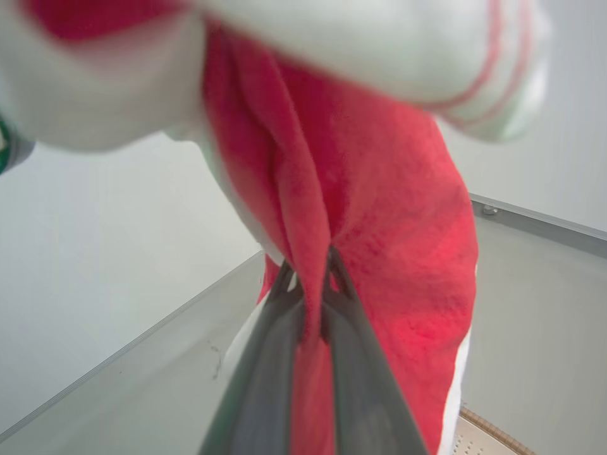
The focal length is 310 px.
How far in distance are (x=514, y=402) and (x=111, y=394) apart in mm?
740

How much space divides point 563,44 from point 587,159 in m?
0.215

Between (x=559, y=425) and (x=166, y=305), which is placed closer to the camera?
(x=559, y=425)

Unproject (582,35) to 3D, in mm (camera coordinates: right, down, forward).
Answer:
(458, -317, 487)

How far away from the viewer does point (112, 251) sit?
1.855 feet

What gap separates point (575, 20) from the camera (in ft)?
1.584

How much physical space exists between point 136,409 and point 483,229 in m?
0.885

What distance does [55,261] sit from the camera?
51.1cm

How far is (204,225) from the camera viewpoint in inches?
26.54

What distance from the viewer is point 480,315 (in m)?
0.622

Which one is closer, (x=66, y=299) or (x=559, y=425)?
(x=559, y=425)

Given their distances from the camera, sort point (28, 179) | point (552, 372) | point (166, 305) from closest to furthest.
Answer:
point (28, 179) → point (552, 372) → point (166, 305)

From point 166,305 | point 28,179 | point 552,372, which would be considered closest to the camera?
point 28,179

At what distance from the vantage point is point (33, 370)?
1.713ft

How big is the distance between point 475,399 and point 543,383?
119mm

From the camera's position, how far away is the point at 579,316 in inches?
23.05

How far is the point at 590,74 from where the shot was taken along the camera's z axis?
506mm

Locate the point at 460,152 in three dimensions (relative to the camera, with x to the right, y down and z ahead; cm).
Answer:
(37.9, -18.0, 74.2)

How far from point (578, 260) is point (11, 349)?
3.706 ft

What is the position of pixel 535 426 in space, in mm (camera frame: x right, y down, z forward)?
(359, 308, 466)

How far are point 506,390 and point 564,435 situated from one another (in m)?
0.092

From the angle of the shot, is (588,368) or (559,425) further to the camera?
(588,368)

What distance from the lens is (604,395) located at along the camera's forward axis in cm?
47.7
